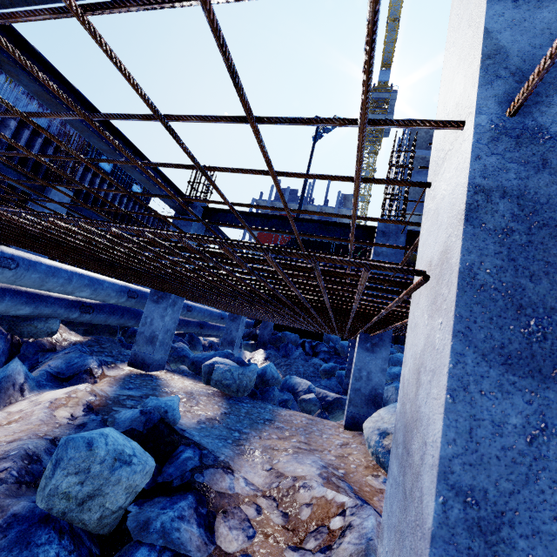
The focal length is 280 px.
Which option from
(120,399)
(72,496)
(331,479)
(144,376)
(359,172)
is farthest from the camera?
(144,376)

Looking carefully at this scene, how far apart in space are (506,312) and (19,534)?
8.95 feet

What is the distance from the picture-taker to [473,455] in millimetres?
714

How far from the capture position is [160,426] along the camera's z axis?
3.22 m

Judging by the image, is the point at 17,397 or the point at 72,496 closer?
the point at 72,496

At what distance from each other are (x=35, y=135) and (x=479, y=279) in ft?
54.6

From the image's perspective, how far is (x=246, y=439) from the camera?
376cm

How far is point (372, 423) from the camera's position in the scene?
386 centimetres

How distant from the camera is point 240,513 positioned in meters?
2.46

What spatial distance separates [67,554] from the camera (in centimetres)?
166

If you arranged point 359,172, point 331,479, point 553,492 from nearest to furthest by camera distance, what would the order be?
point 553,492 → point 359,172 → point 331,479

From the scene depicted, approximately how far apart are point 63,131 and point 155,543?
1956 cm

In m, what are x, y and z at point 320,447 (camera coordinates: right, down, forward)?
(0.61, 2.46, 4.05)

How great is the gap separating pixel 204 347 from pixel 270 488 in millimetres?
13872

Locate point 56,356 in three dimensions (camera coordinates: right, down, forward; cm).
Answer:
(-485, 170, 607)

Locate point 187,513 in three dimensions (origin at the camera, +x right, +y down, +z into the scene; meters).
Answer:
(-0.75, 1.92, 2.29)

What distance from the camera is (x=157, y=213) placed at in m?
2.66

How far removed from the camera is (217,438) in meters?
3.60

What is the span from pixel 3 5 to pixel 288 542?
17.6 ft

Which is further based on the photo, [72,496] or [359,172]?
[72,496]

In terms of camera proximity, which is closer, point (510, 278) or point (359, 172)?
point (510, 278)

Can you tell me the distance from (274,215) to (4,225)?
512 cm

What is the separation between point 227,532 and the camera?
7.41 feet
